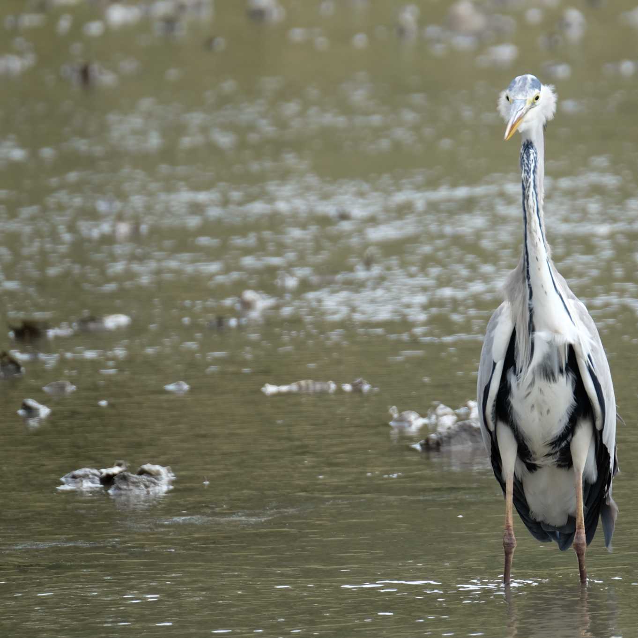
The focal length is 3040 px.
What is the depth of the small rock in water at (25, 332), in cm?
2293.7
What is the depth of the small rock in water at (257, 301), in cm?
2431.2
